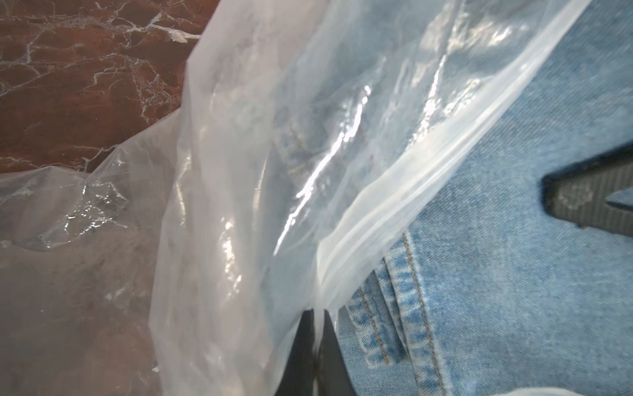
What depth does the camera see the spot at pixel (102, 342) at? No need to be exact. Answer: Around 18 cm
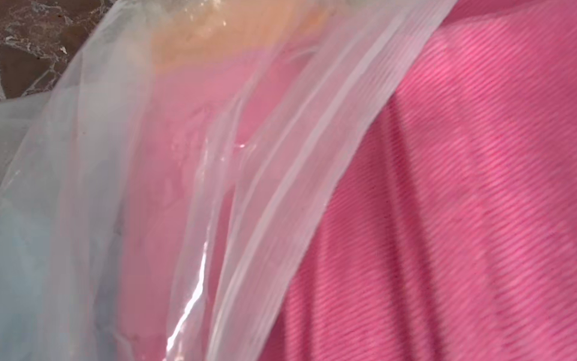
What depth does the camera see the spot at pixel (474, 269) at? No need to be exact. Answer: Around 11 cm
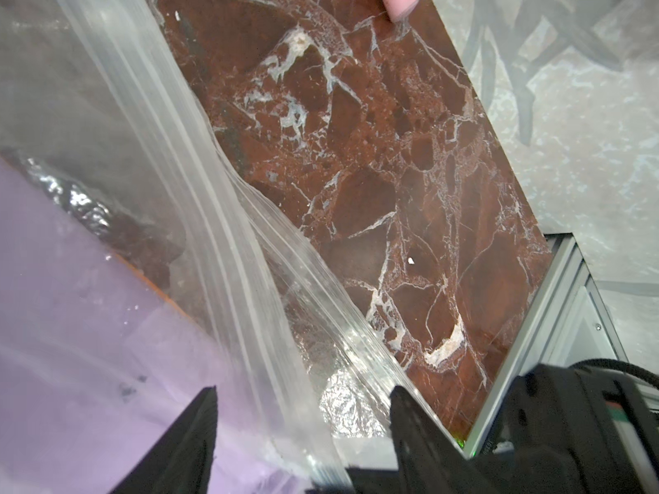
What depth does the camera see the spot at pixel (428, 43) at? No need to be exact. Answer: Around 29 cm
